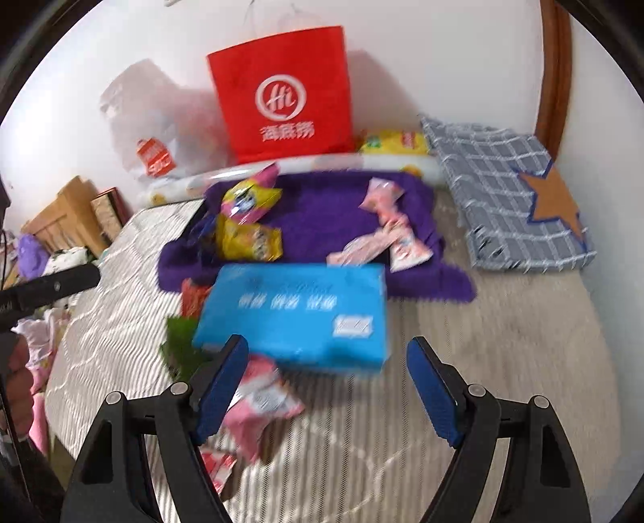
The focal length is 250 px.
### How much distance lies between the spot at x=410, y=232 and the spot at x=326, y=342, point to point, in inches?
Approximately 6.4 in.

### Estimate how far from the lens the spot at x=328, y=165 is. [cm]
Depth: 36.7 cm.

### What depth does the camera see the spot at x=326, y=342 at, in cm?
About 17.1 cm.

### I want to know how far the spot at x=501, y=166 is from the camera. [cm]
Maybe 32.3 cm.

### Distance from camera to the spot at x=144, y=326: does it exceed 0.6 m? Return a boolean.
False

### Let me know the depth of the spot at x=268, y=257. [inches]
Depth: 11.1 in.

